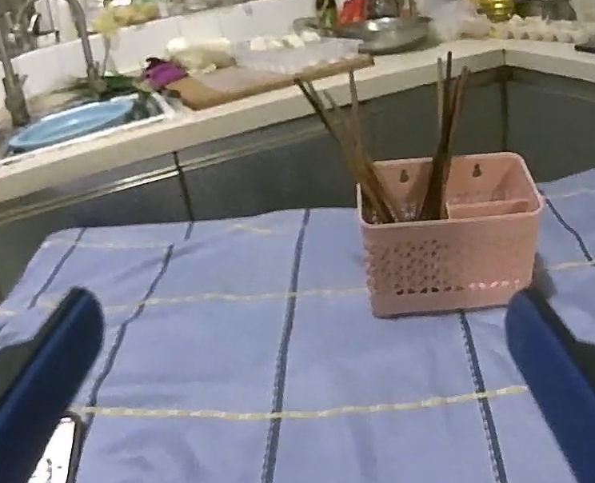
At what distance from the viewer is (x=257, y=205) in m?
0.89

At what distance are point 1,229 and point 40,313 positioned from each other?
11.84 inches

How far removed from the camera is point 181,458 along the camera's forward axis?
351 mm

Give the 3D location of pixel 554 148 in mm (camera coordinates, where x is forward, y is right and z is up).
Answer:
(972, 568, 189)

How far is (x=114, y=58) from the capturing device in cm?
115.0

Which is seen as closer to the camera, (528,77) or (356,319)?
(356,319)

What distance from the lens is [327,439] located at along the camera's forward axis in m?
0.36

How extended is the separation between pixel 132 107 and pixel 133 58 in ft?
1.09

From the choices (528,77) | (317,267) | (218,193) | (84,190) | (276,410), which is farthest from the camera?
(528,77)

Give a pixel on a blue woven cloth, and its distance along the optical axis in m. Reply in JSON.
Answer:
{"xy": [295, 457], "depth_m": 0.346}

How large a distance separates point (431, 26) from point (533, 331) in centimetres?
119.3

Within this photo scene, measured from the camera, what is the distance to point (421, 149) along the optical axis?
1001 mm

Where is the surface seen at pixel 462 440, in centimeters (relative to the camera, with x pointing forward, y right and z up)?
(33.7, 12.1, -15.3)

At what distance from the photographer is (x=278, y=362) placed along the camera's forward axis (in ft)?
1.42

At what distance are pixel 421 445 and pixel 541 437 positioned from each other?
92mm

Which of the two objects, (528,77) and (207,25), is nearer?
(528,77)

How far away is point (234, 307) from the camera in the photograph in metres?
0.51

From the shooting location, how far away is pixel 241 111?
2.673 feet
